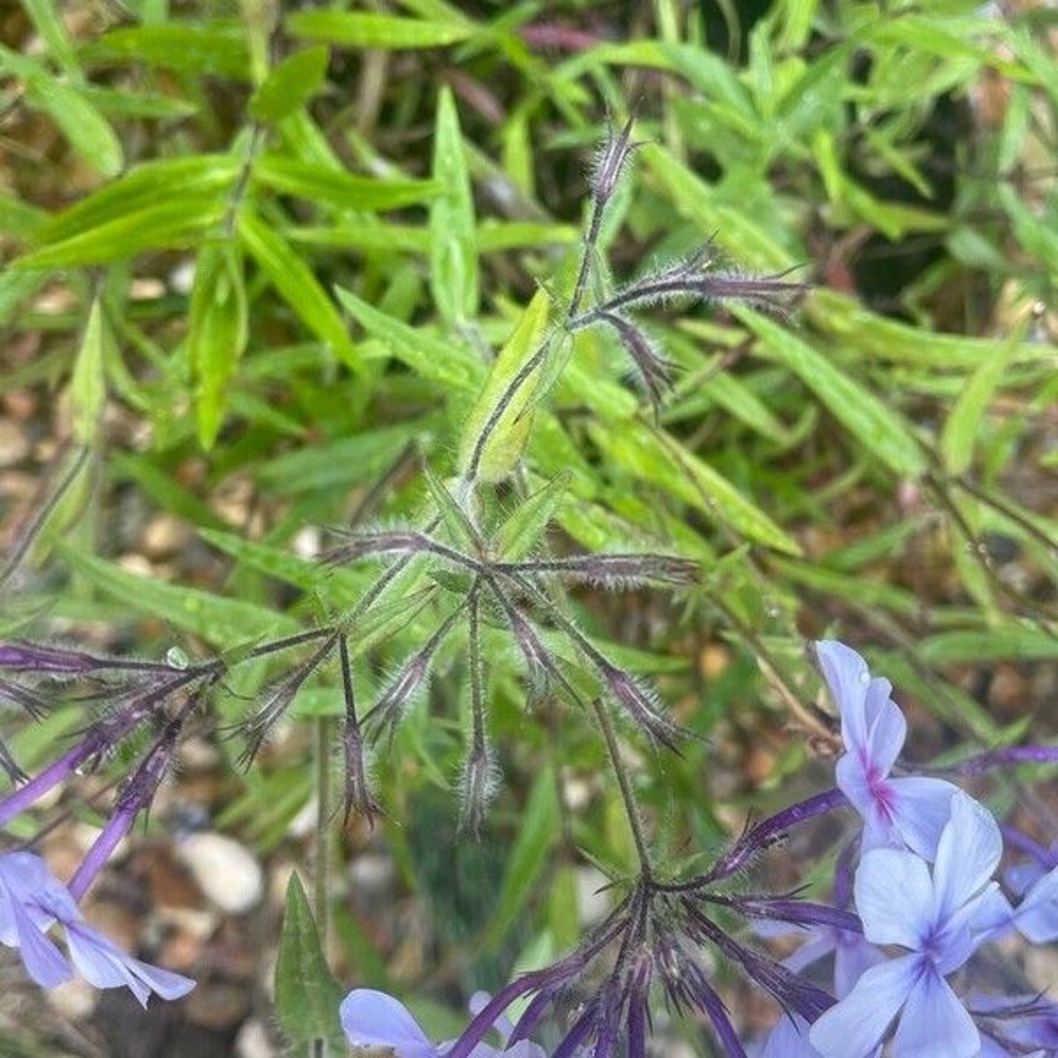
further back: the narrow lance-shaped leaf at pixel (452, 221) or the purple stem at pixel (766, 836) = narrow lance-shaped leaf
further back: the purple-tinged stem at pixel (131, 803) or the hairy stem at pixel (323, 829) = hairy stem
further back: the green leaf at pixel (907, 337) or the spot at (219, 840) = spot at (219, 840)
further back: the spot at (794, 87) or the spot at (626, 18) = spot at (626, 18)
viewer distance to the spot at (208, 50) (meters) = 0.362
